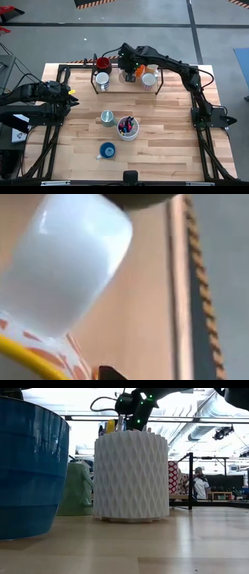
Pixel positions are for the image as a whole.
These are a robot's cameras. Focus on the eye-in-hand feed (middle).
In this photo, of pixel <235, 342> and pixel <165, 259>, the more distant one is pixel <235, 342>.
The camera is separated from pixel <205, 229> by 142 cm.
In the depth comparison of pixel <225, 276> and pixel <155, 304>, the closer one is pixel <155, 304>.
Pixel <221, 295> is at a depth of 141 cm.
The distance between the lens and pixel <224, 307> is 142 cm.
